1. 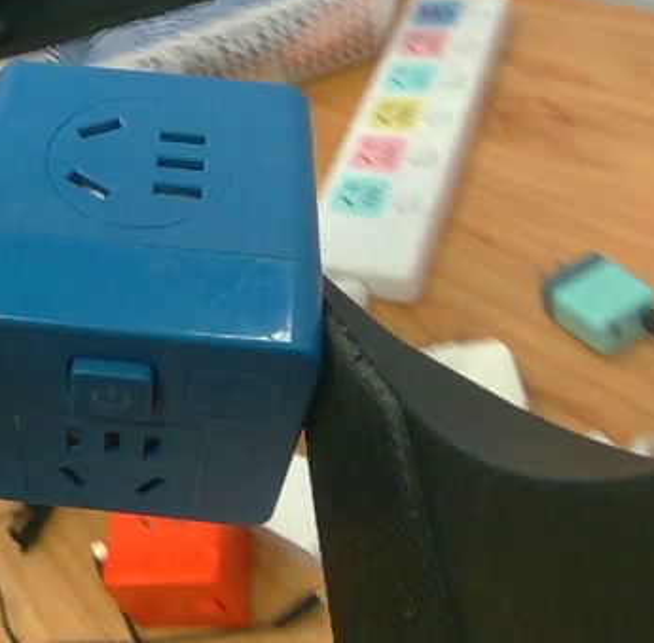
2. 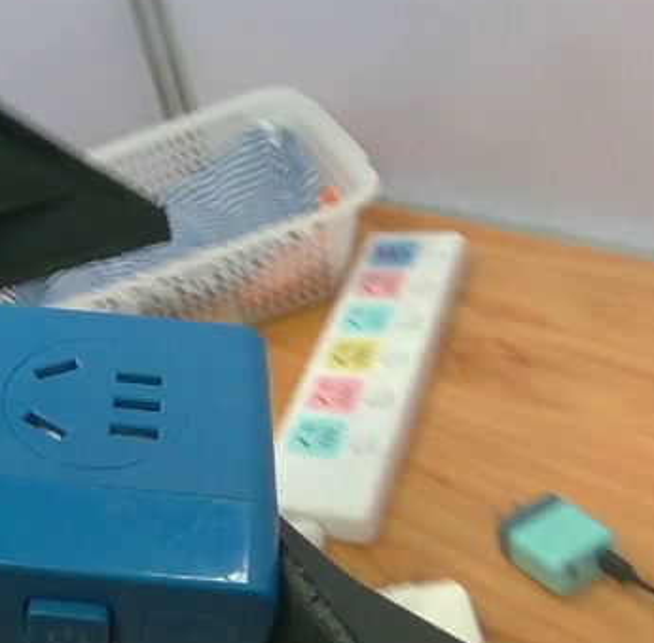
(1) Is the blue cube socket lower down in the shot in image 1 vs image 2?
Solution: no
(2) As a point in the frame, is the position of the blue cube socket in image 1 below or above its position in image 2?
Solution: above
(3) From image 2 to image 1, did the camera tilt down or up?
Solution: down
